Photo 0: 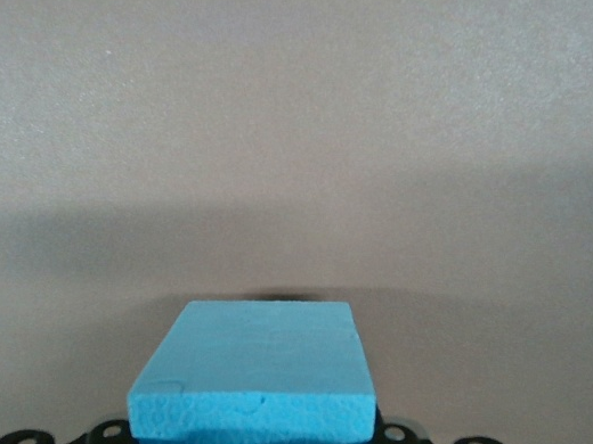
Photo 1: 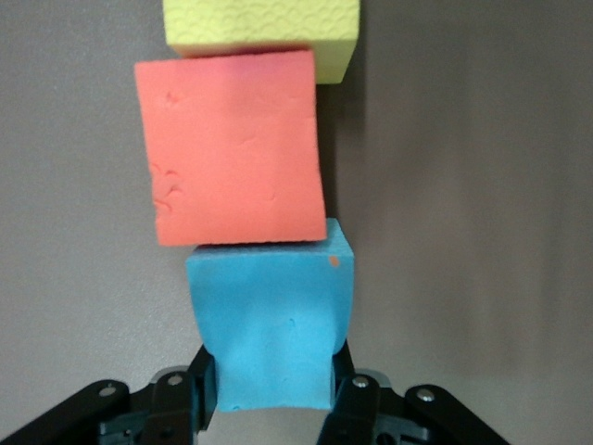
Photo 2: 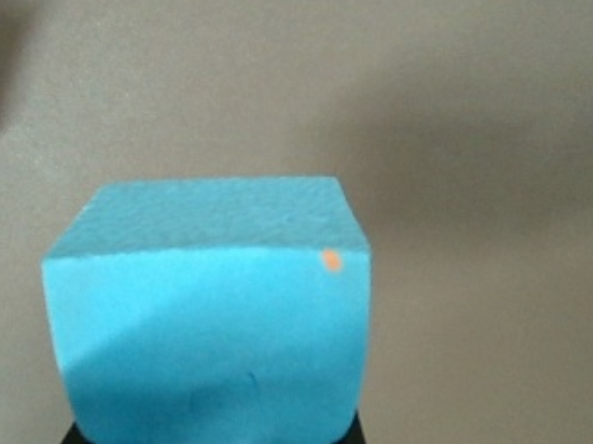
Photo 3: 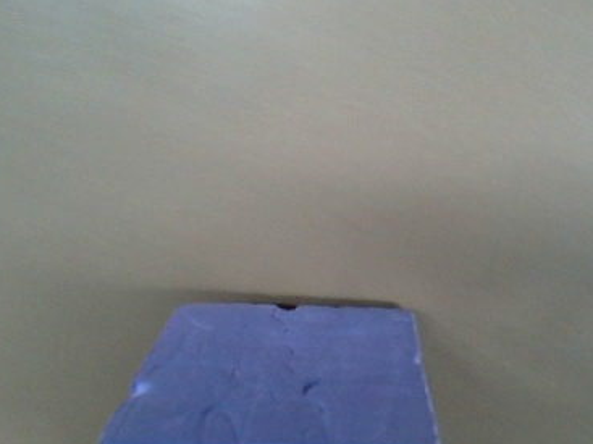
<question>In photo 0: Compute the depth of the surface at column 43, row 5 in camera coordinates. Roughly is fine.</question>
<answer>18 centimetres or so.</answer>
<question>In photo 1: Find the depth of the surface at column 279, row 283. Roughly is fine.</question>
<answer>Roughly 12 centimetres from the viewpoint.</answer>
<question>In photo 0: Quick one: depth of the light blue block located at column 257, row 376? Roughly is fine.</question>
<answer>I'd say 11 centimetres.</answer>
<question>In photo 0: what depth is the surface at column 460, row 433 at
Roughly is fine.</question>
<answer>The camera is 20 centimetres from the surface at column 460, row 433.</answer>
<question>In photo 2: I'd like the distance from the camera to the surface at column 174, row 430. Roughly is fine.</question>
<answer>The camera is 13 centimetres from the surface at column 174, row 430.</answer>
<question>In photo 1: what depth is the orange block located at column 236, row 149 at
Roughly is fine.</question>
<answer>12 centimetres from the camera.</answer>
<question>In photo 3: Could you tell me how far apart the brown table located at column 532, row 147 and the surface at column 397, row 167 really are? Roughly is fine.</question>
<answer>Roughly 3 centimetres in a straight line.</answer>
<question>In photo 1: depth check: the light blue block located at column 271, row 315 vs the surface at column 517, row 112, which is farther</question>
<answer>Probably the surface at column 517, row 112.</answer>
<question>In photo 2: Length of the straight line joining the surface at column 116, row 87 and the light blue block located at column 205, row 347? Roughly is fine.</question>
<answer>It's about 17 centimetres.</answer>
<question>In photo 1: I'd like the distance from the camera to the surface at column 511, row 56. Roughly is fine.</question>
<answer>Roughly 19 centimetres from the viewpoint.</answer>
